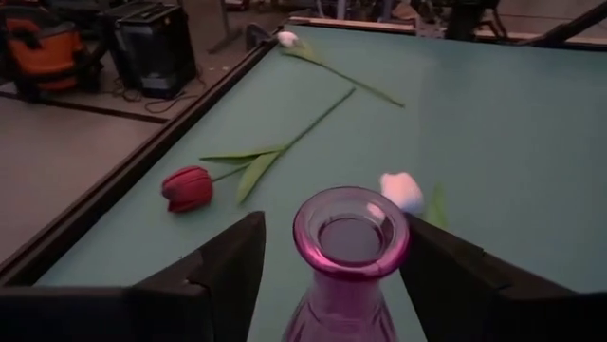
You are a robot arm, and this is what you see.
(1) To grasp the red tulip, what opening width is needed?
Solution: 41 mm.
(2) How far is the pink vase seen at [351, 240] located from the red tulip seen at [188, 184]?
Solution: 217 mm.
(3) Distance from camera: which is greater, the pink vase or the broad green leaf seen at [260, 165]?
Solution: The broad green leaf.
